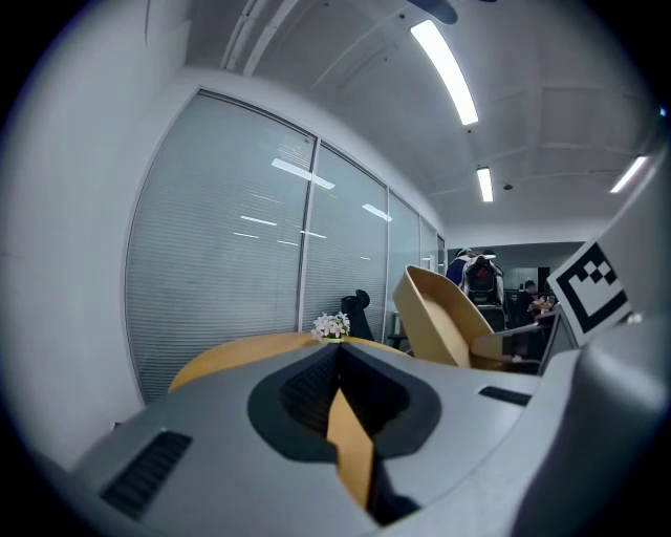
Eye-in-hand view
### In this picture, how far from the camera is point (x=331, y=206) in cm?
128.0 cm

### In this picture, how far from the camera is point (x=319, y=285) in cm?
119.1 cm

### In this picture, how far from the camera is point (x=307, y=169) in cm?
113.1 cm

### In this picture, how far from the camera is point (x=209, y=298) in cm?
72.9 cm

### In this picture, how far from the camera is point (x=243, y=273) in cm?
86.1 cm

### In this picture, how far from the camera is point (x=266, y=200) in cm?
94.2 cm

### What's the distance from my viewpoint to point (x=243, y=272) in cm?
86.1 cm

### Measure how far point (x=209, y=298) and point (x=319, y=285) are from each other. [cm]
73.6 cm

